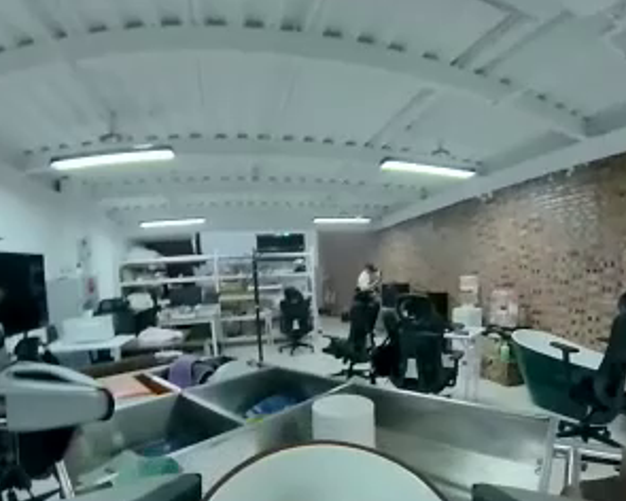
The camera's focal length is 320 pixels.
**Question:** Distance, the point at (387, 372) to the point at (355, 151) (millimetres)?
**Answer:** 2489 millimetres.

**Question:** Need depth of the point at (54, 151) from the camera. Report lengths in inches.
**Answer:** 121.9 inches.

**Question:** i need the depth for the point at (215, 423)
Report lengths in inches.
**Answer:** 16.9 inches.

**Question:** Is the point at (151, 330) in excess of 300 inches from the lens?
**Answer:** No.

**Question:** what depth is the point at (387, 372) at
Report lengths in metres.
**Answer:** 2.466 metres.

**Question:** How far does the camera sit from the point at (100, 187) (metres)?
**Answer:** 4.392 metres.

